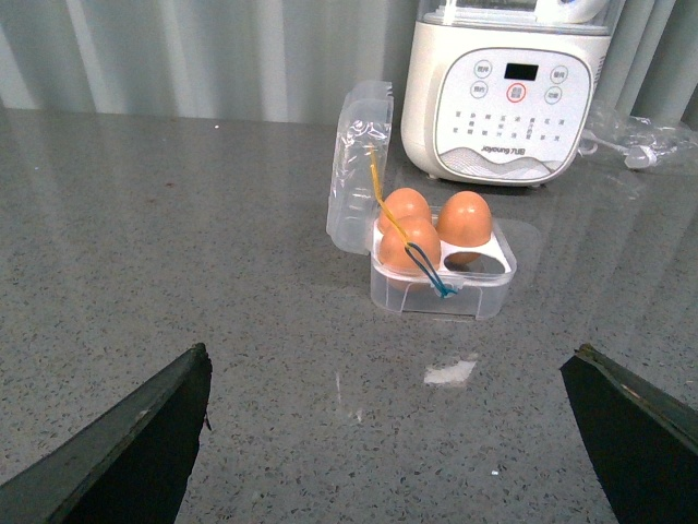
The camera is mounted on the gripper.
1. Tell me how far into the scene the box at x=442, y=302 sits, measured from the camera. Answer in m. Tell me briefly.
The estimated depth of the box at x=442, y=302 from the camera is 0.298 m.
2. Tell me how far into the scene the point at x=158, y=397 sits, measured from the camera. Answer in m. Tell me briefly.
The estimated depth of the point at x=158, y=397 from the camera is 0.078 m.
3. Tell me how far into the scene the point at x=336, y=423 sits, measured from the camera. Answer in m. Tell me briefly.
The estimated depth of the point at x=336, y=423 from the camera is 0.227 m.
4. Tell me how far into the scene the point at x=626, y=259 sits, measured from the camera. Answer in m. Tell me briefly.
The estimated depth of the point at x=626, y=259 from the camera is 0.391 m.
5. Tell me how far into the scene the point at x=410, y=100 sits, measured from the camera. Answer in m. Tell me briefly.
The estimated depth of the point at x=410, y=100 from the camera is 0.499 m.
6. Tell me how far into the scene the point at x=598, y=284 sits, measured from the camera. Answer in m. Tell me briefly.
The estimated depth of the point at x=598, y=284 from the camera is 0.353 m.
